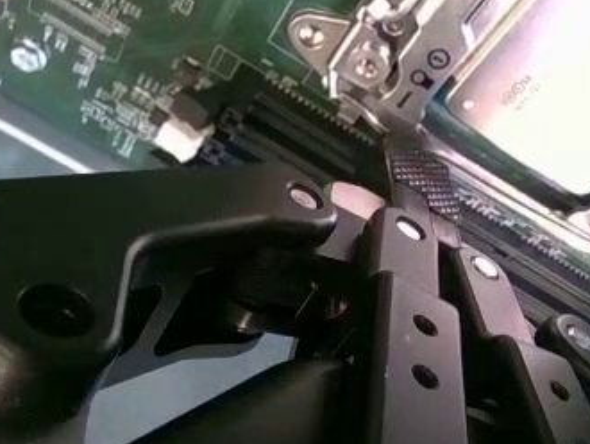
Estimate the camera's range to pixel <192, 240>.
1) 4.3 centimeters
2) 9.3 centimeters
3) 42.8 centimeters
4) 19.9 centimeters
2
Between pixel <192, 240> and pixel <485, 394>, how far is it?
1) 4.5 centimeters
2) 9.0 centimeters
1
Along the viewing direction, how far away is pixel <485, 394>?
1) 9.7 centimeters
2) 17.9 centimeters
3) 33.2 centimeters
1
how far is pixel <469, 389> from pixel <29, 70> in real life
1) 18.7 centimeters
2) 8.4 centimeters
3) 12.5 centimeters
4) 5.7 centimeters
3
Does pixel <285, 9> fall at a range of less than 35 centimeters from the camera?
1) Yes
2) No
1
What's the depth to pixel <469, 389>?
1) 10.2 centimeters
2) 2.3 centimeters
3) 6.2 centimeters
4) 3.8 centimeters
1
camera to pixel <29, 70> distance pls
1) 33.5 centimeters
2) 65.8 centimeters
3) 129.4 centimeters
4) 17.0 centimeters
4
